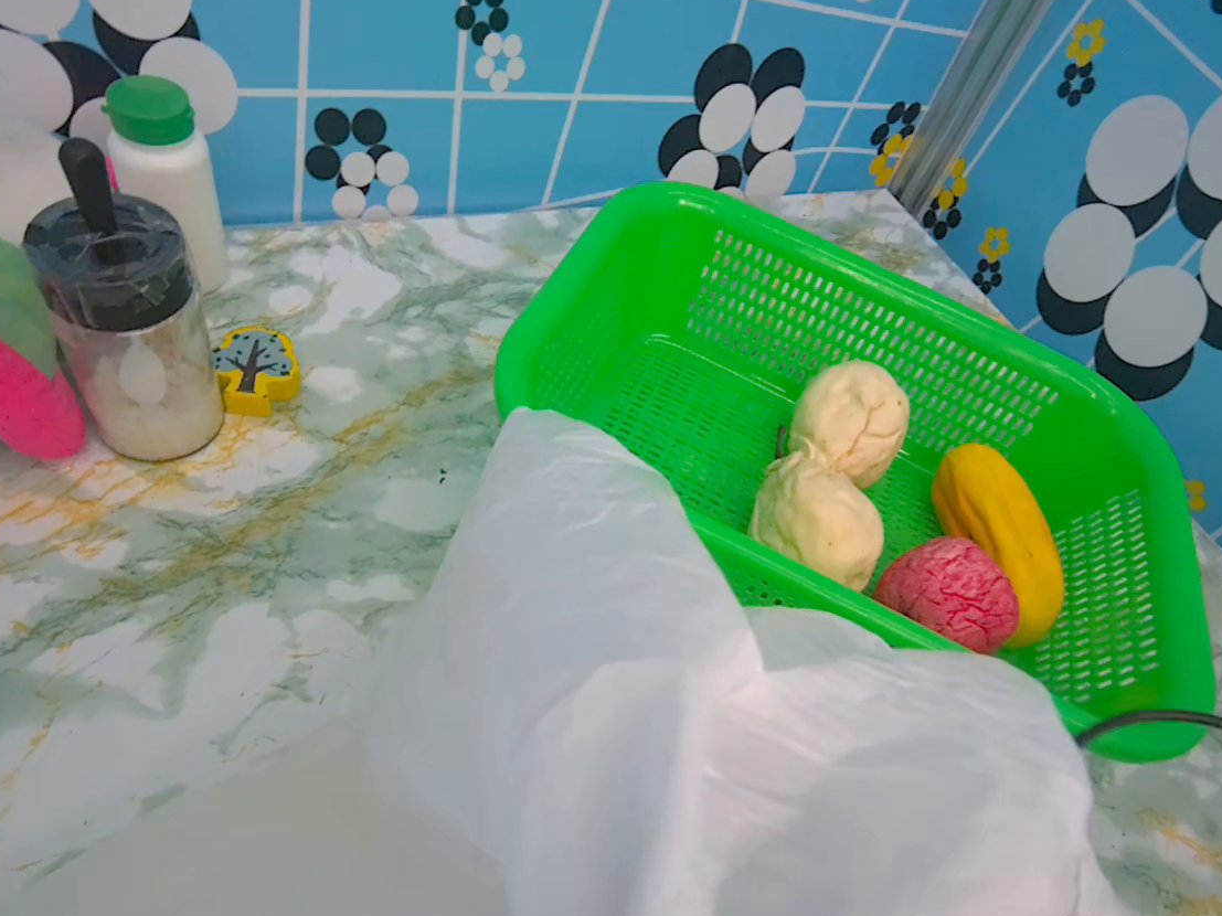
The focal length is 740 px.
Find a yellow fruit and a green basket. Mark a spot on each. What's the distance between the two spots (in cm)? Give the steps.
Yellow fruit: at (984, 499), depth ≈ 46.4 cm
Green basket: at (697, 306), depth ≈ 53.1 cm
Gap across the image ≈ 21.4 cm
Depth gap = 53.1 − 46.4 = 6.7 cm
Straight-line distance = √(gap across the image² + depth gap²) = √(21.4² + 6.7²) = 22.4 cm
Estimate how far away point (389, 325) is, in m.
0.501
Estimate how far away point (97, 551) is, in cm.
36.8
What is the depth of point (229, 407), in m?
0.427
